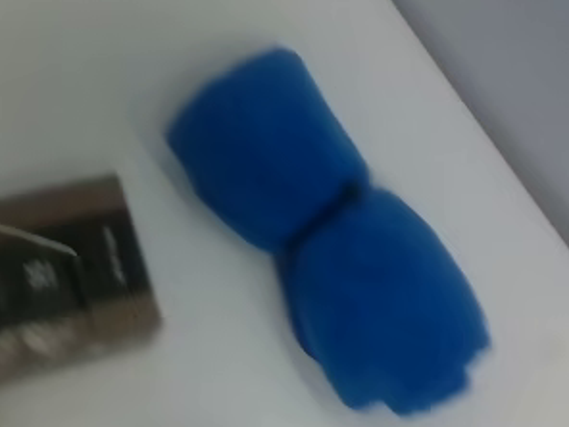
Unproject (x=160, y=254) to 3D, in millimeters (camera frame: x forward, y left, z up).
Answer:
(486, 52, -17)

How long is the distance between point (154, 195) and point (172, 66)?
64 millimetres

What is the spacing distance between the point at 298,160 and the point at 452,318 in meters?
0.085

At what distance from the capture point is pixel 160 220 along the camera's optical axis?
491 mm

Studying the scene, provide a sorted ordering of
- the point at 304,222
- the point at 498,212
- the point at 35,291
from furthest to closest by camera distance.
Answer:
the point at 498,212
the point at 304,222
the point at 35,291

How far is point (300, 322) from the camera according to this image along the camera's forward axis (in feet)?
1.553

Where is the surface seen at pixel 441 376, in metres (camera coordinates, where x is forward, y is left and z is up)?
(0.452, -0.060, -0.062)

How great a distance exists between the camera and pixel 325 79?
0.539 meters

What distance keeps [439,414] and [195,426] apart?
0.104m

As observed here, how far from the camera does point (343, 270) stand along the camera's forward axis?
0.457 meters

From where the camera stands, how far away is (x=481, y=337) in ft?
1.506

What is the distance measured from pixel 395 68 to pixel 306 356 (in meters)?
0.149

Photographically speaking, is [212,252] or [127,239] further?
[212,252]

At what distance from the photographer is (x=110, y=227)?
44.7 cm

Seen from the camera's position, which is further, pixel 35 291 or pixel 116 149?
pixel 116 149

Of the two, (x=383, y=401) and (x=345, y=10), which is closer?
(x=383, y=401)

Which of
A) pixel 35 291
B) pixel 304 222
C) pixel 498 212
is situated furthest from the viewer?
pixel 498 212

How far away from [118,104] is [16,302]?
118 millimetres

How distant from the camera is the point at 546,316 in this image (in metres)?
0.520

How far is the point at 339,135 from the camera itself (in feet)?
1.550

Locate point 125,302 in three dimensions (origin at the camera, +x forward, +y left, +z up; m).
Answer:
(0.439, 0.061, -0.034)

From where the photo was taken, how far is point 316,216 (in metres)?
0.467

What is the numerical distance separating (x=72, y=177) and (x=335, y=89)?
13.1cm
